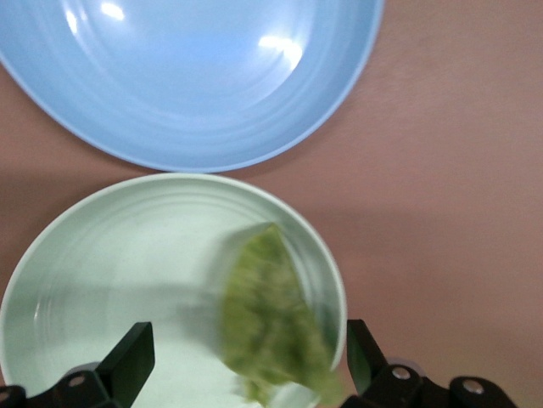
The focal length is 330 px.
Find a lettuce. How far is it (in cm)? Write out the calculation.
Position in the image: (269, 327)
Edge pixels: (221, 347), (310, 309)
Size in pixels = √((310 − 221)² + (347 − 309)²) = 97 px
True size ≈ 6.3 cm
Distance = focal length × true size ÷ size in pixels = 330 × 6.3 ÷ 97 = 21.4 cm
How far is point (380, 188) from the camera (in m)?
0.225
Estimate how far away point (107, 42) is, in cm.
17.8
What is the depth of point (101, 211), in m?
0.183
